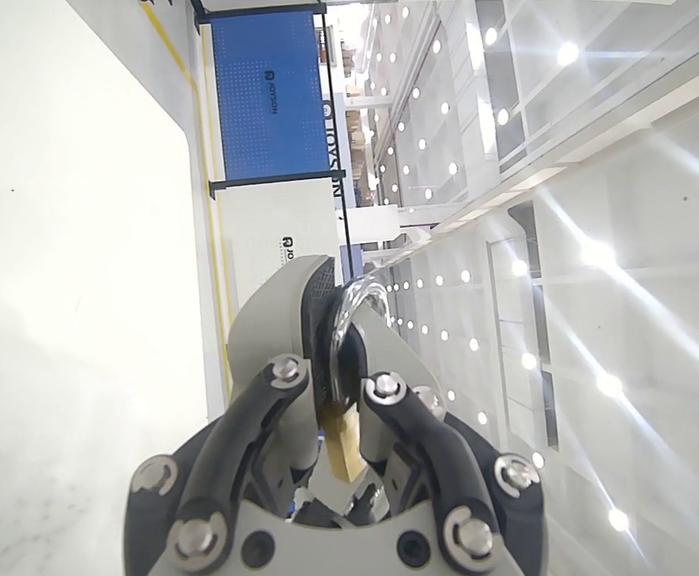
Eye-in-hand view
Between point [303, 105] and point [690, 230], what's the distance? (Unit: feet)
21.9

Between point [591, 256] and point [166, 239], what's the distance? (Unit: feet)
27.6

Between point [648, 314] and point [245, 50], what's the distance? (Unit: feet)
24.6

So how far away from us is point [648, 314] in this picture? (Unit: feet)
21.0

